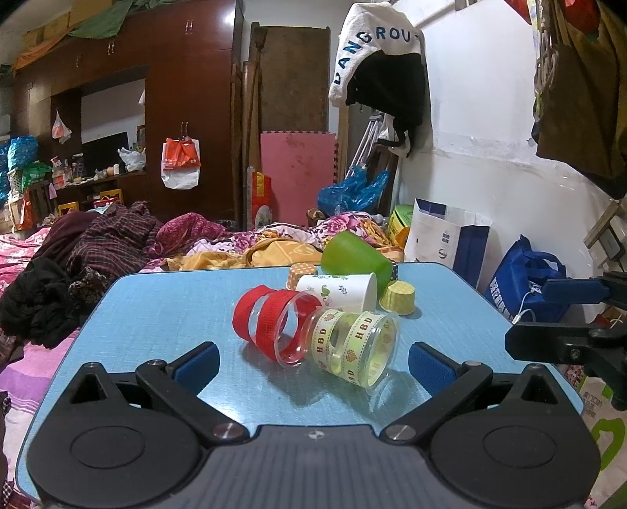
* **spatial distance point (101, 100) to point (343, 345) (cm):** 335.9
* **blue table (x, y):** (165, 309)
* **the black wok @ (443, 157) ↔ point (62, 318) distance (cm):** can't see any black wok
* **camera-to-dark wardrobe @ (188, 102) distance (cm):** 183.4
